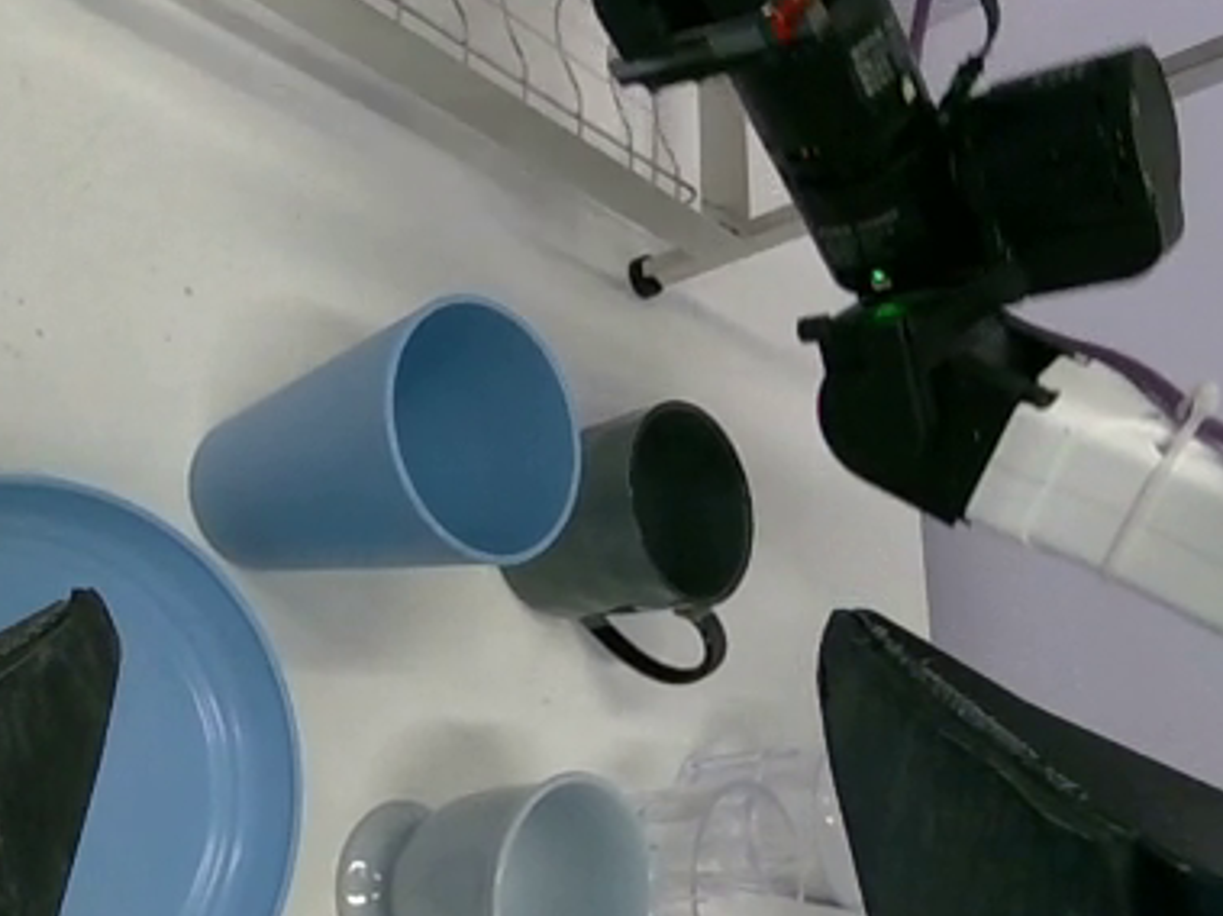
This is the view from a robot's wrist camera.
So which is further, the dark mug at (659, 537) or the blue tumbler at (430, 440)? Return JSON.

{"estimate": "dark mug"}

The blue tumbler at (430, 440) — how wide is it in reality? Measure in millimeters. Return JSON.

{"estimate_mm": 75}

Length of the blue tumbler at (430, 440) (longest side)? Measure in millimeters. Return JSON.

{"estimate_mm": 136}

